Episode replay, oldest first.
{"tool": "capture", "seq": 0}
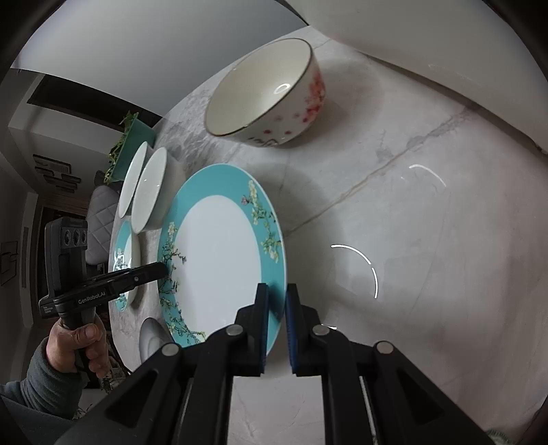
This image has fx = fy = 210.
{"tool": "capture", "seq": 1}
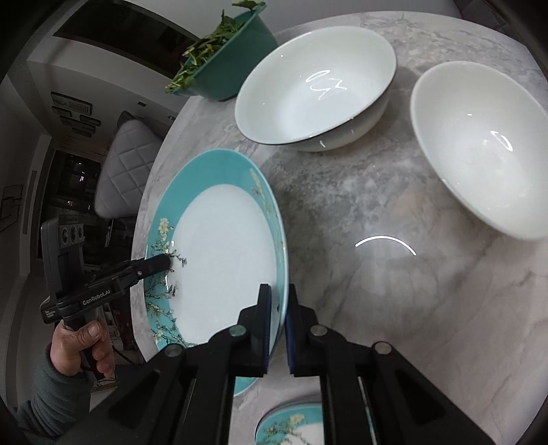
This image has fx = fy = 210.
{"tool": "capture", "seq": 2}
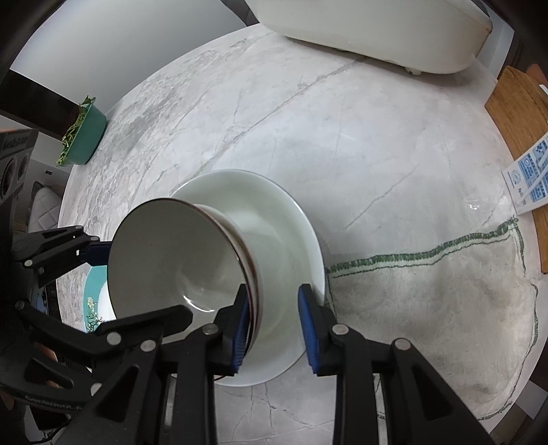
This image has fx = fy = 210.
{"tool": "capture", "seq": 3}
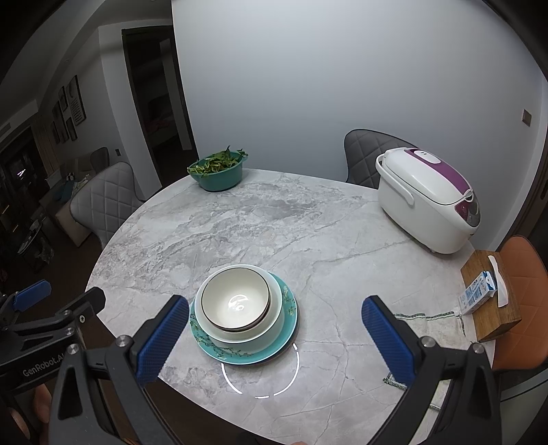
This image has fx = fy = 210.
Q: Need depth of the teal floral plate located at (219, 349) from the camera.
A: Approximately 32.1 centimetres
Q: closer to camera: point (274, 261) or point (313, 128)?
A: Point (274, 261)
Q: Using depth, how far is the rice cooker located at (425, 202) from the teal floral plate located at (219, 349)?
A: Approximately 51.1 centimetres
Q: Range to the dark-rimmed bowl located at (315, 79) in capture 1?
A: Approximately 18.2 centimetres
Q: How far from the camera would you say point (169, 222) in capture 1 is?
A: Approximately 23.4 centimetres
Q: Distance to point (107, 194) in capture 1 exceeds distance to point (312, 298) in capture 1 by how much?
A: Approximately 48.5 centimetres
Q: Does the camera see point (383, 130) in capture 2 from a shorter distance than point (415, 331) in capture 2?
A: No
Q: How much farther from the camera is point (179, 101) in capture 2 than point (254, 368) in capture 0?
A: 20.0 centimetres
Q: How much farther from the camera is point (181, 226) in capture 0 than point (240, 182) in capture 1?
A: 3.8 centimetres
